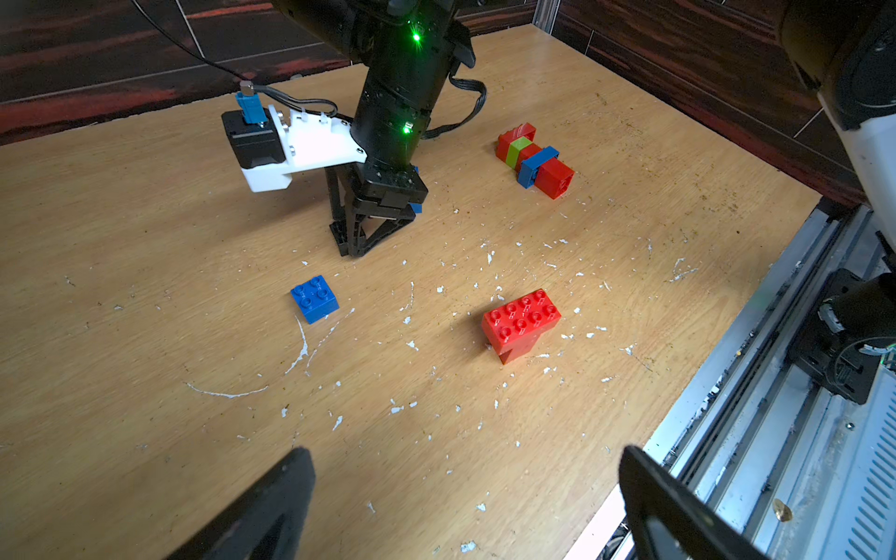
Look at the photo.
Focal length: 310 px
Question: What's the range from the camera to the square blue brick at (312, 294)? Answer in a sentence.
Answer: Seen from the camera, the square blue brick at (312, 294) lies at a depth of 0.303 m.

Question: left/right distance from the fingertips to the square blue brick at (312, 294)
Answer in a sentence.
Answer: Lining my fingers up with the square blue brick at (312, 294) takes a sideways move of 0.139 m left.

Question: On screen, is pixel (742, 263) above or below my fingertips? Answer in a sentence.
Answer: Pixel (742, 263) appears above the fingertips in the 2D image.

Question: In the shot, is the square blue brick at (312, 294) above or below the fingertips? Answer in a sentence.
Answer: In the shot, the square blue brick at (312, 294) is above the fingertips.

